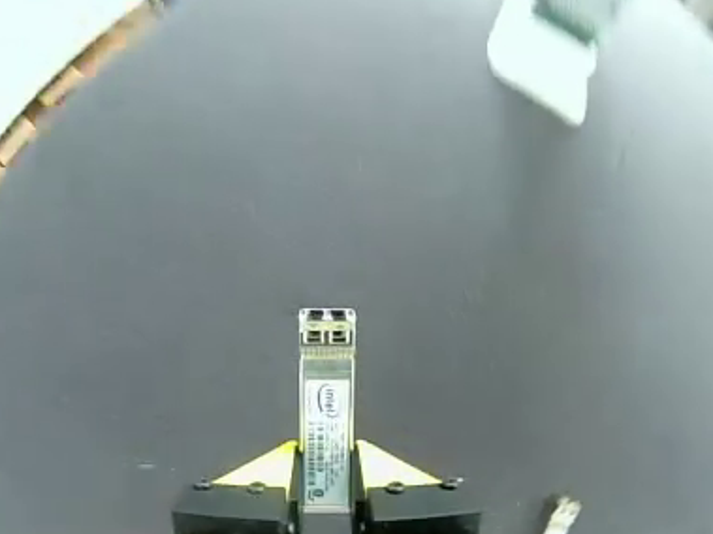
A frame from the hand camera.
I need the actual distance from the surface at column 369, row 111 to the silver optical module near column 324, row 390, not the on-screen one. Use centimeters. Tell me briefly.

It comes to 16.6 cm.

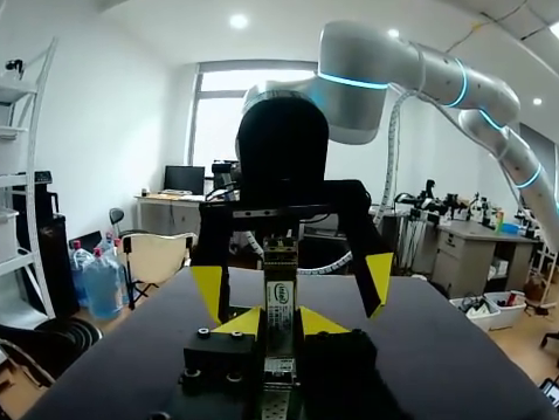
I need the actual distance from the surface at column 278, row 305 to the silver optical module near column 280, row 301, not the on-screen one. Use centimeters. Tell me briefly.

It comes to 0.2 cm.

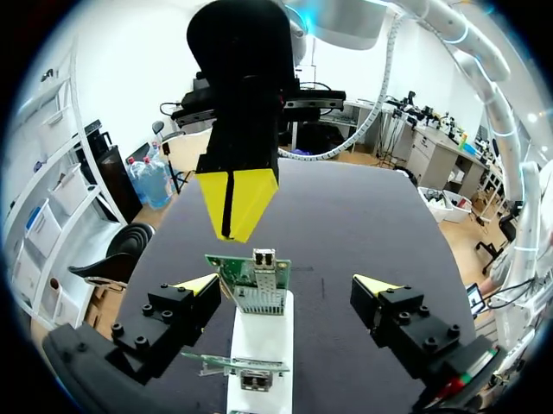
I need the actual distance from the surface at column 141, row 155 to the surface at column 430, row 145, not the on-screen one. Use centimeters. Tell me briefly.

It comes to 314.5 cm.

